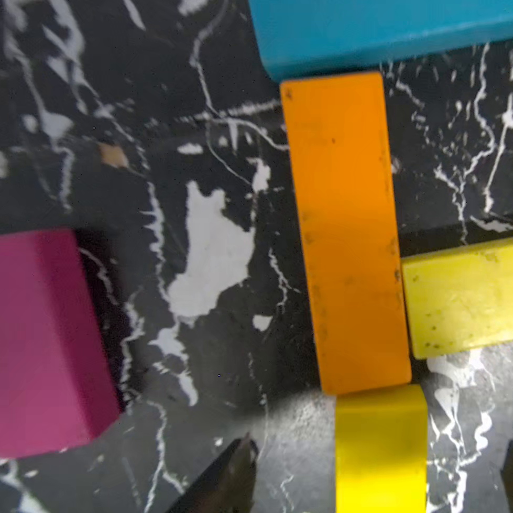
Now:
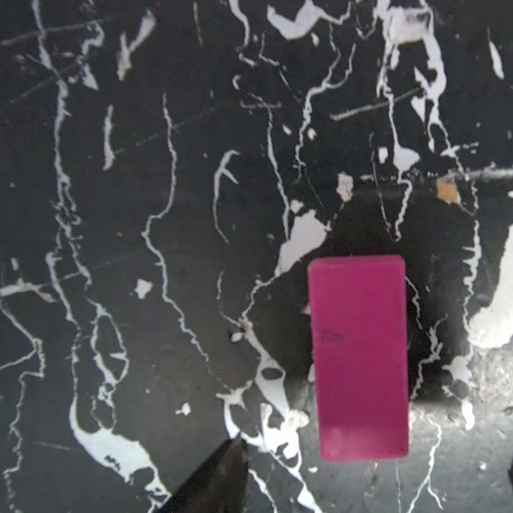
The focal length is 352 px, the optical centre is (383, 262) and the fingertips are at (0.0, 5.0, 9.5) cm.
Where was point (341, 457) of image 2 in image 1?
[18, 450]
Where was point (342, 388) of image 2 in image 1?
out of view
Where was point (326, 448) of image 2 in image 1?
out of view
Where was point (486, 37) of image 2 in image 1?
out of view
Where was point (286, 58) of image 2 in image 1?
out of view
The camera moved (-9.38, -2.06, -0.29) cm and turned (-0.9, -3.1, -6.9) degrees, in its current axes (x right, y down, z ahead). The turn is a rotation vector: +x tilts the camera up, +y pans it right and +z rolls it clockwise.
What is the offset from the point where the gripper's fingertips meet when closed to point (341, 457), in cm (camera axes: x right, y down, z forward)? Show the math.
In image 1: (18, 450)
Lens distortion: small
Corrected for the turn = (18, 450) rotated by (0.9, 3.1, 6.9) degrees = (40, 392)
Disparity in x = 40 - 341 = -301 px
Pixels from centre = 40 - 383 = -343 px
Depth = (focal length × move right - pixels from centre × move ahead) / disparity = (352 × (-9.38) - (-343) × (-0.29)) / (-301) = (-3301.76 - 99.47) / (-301) = -3401.23 / (-301) = 11.3 cm
Right of the camera ≈ -1.4 cm
Down from the camera ≈ 5.9 cm
From the fingertips = (right, down, depth) - fingertips = (-1.4, 5.9, 11.3) - (0.0, 5.0, 9.5) = (-1.4, 0.9, 1.8) cm
Between the fingers? maybe
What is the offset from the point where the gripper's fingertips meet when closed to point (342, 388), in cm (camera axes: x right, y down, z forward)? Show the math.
In image 1: out of view, so can't triangulate
Estimated depth ≈ 10.8 cm
Right of the camera ≈ -1.3 cm
Down from the camera ≈ 3.6 cm
From the fingertips = (right, down, depth) - fingertips = (-1.3, 3.6, 10.8) - (0.0, 5.0, 9.5) = (-1.3, -1.4, 1.3) cm
Between the fingers? no
